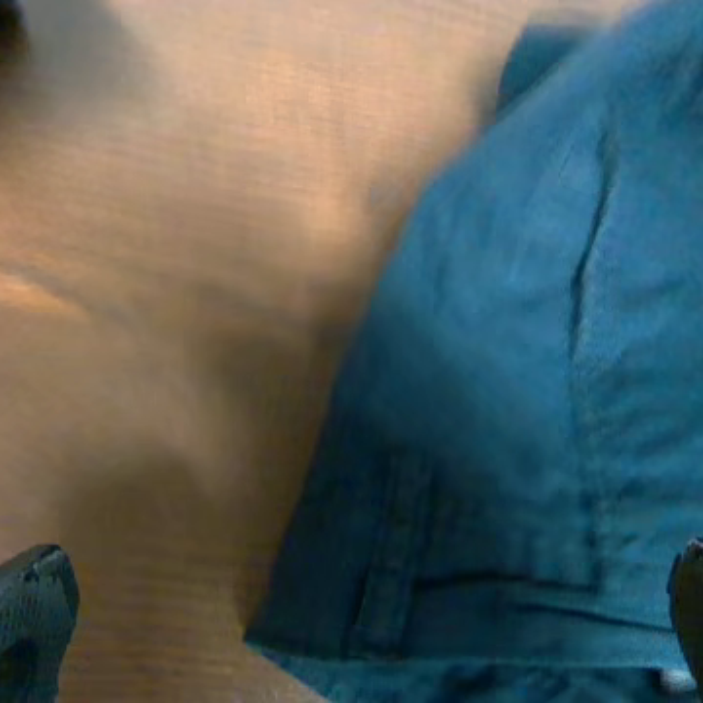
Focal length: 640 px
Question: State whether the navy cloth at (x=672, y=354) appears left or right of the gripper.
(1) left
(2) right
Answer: 2

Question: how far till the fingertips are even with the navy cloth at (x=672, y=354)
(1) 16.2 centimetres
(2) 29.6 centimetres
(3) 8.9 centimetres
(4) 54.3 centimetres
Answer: 1

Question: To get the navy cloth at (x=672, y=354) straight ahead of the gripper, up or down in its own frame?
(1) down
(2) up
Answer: 1

